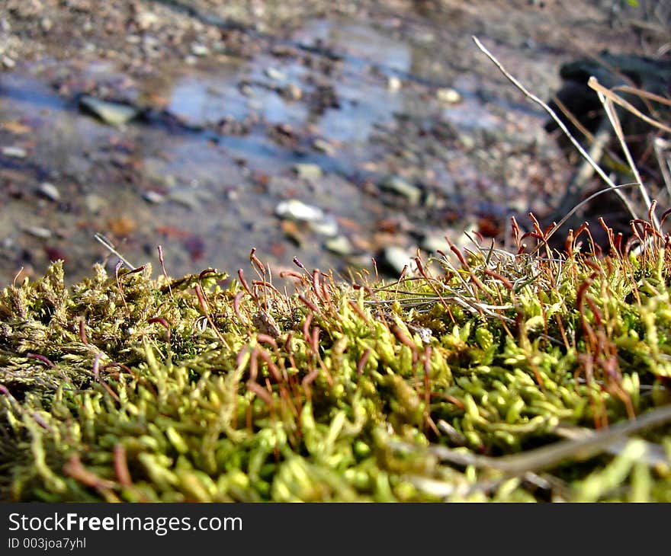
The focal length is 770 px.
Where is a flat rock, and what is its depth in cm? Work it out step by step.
Position in the image: (109, 110)
Edge pixels: (79, 102), (136, 116)
Size in the image = √((136 - 79)² + (116 - 102)²) = 59 px
Real size ≈ 18.0 cm
Depth = focal length × real size / size in the image = 770 × 18.0 / 59 = 234.9 cm
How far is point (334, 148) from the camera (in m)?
2.557
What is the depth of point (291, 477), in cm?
98.5
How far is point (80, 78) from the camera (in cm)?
249.1
